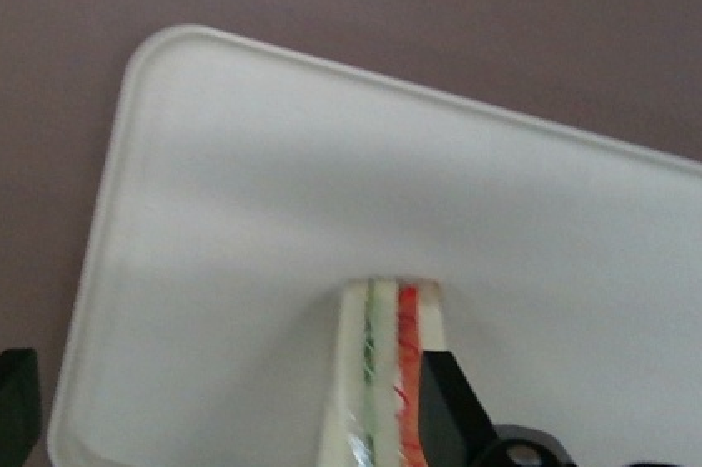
[request] Sideways distance, fingertips to the sandwich at (383, 398)?
[reply] 0.057 meters to the right or so.
[request] Robot, how far are your fingertips from the cream tray at (243, 193)?
[reply] 0.169 meters away.
[request] how much further forward from fingertips to the sandwich at (383, 398)
[reply] 0.107 meters.
